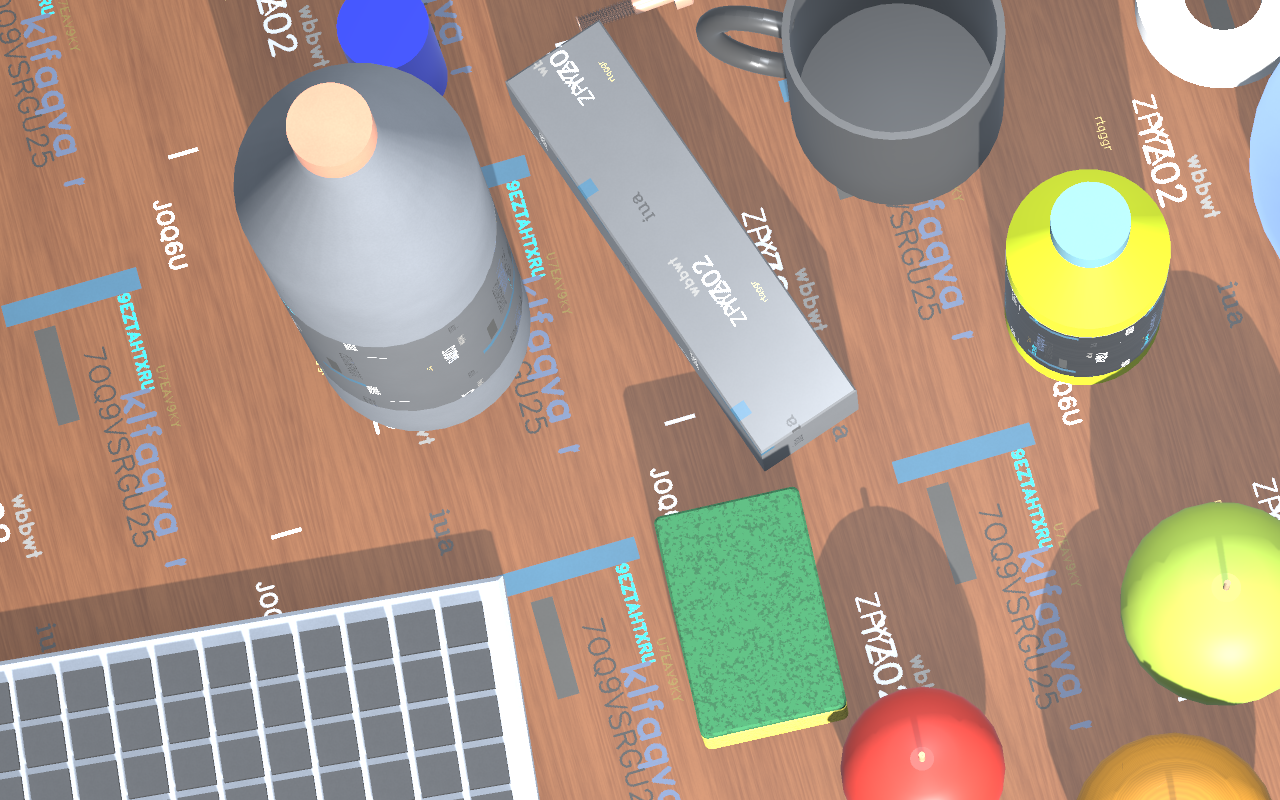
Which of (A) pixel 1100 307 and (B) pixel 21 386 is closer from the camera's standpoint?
(A) pixel 1100 307

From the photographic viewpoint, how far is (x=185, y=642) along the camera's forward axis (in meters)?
2.089

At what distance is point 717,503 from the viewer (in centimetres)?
206.7

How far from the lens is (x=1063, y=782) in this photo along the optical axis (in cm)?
207.0

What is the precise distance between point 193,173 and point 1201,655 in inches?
17.98

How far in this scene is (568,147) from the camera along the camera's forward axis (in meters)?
2.097

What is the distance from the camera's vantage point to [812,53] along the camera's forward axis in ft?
6.999

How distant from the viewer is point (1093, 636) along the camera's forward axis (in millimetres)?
2081

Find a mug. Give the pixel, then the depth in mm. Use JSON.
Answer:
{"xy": [880, 86], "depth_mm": 2129}

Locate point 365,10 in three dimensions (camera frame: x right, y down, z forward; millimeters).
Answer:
(-108, -153, 2073)

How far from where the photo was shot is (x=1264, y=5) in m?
2.110

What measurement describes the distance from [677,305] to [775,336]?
4.1cm

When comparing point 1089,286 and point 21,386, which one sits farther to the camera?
point 21,386

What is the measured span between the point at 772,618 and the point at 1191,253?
8.98 inches

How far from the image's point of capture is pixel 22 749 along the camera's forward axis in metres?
2.084

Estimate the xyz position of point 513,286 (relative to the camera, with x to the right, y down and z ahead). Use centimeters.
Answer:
(-4.9, -4.4, 204.4)

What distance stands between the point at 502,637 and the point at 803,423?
14.6cm

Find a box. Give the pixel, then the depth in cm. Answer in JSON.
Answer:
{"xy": [682, 245], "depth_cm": 208.6}
